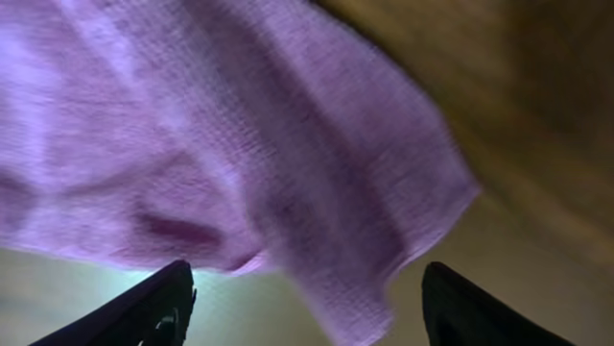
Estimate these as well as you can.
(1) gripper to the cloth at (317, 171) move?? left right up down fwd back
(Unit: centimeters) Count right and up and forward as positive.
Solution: [0.6, 1.0, 6.2]
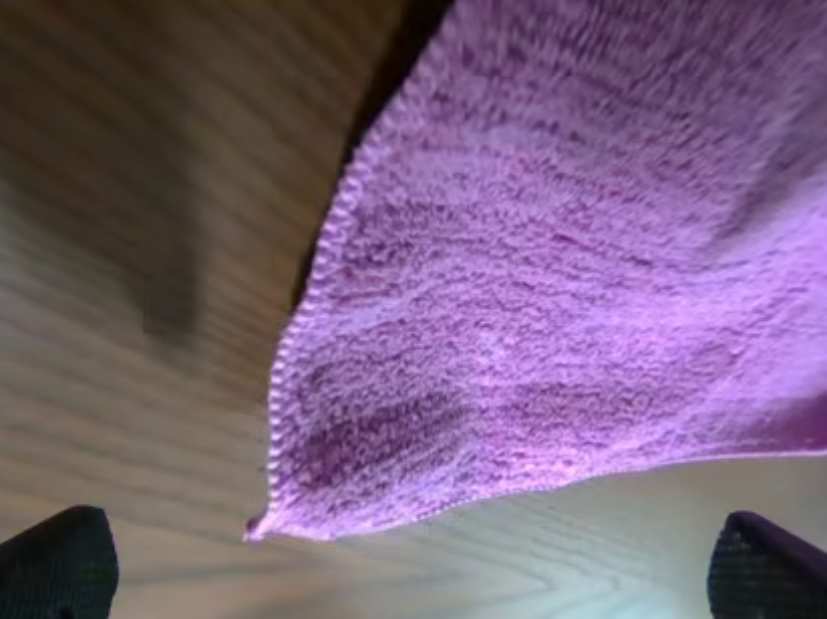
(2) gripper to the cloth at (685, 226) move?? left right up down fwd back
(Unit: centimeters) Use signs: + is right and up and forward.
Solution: [5.6, 3.1, 5.2]
